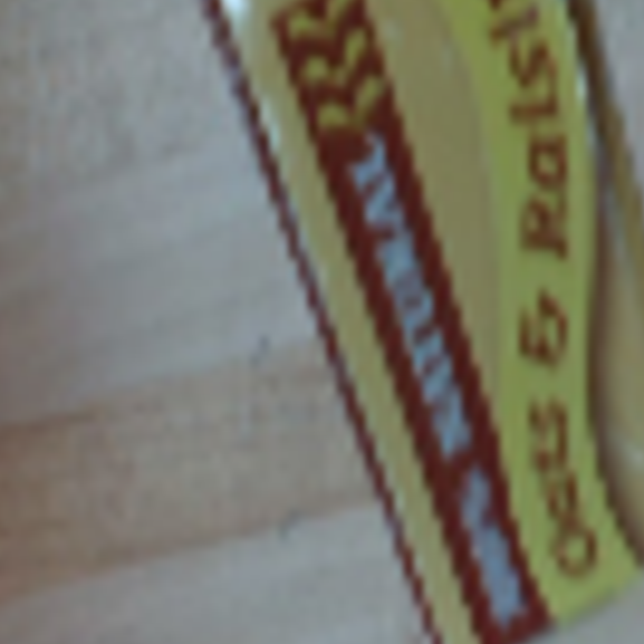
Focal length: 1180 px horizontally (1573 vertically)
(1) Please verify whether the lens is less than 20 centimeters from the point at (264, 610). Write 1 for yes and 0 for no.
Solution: 0
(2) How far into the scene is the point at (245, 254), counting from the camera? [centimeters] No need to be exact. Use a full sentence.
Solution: The distance between the lens and the point at (245, 254) is 26 centimeters.
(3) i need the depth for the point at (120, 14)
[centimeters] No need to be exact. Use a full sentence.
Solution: The camera is separated from the point at (120, 14) by 24 centimeters.
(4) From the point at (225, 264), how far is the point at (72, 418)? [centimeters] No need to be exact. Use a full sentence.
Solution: The vector from the point at (225, 264) to the point at (72, 418) has a length of 5 centimeters.
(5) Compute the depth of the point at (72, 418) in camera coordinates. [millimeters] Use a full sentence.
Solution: Looking through the camera, the point at (72, 418) is about 270 millimeters away.
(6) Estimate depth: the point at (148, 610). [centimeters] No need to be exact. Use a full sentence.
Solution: From where the picture was taken, the point at (148, 610) is about 29 centimeters away.
